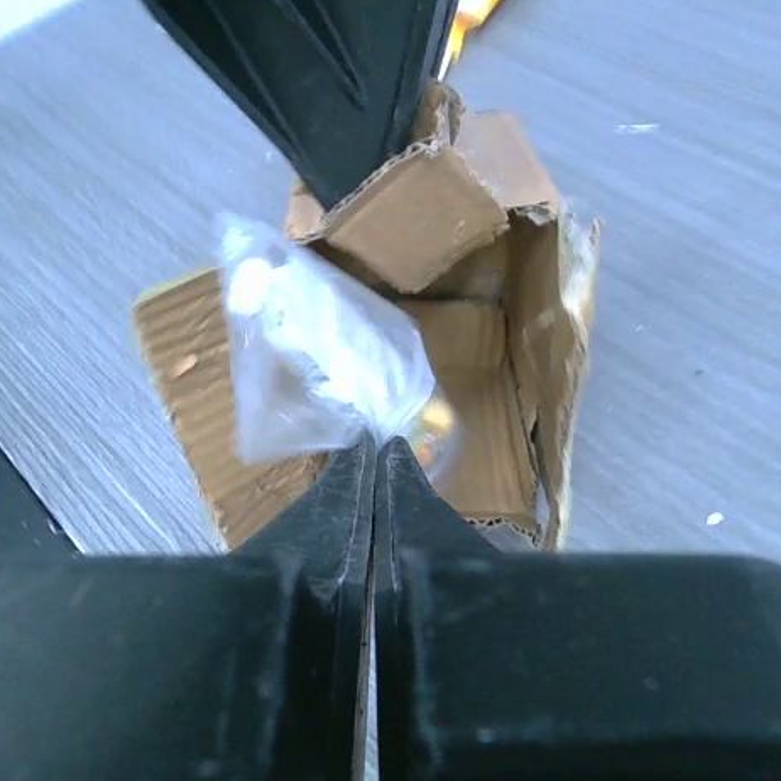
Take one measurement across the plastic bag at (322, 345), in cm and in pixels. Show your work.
Physical size ≈ 4.1 cm
Edges: (230, 355), (420, 336)
Size in pixels = √((420 − 230)² + (355 − 336)²) = 191 px
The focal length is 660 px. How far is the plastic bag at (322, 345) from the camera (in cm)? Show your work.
Distance = focal length × physical size / size in pixels = 660 × 4.1 / 191 = 14.2 cm
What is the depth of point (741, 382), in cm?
29.5
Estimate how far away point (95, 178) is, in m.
0.41
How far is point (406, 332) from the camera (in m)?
0.15
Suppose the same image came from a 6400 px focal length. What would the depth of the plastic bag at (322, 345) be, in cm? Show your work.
Distance = focal length × physical size / size in pixels = 6400 × 4.1 / 191 = 137.4 cm
